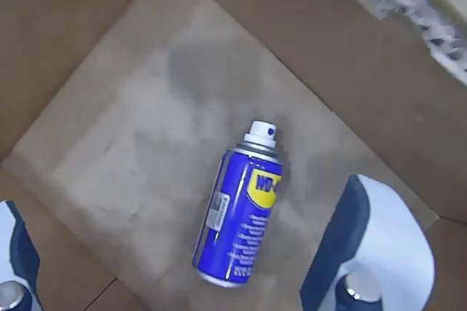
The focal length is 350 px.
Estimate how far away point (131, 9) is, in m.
0.285
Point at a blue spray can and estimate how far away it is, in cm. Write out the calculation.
Location: (240, 208)
Edge pixels: (217, 285), (266, 121)
Apparent span = √((266 - 217)² + (285 - 121)²) = 171 px
Physical span ≈ 11.6 cm
Distance from the camera = focal length · physical span / apparent span = 350 · 11.6 / 171 = 23.7 cm
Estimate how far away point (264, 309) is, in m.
0.282
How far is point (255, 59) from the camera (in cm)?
26.9
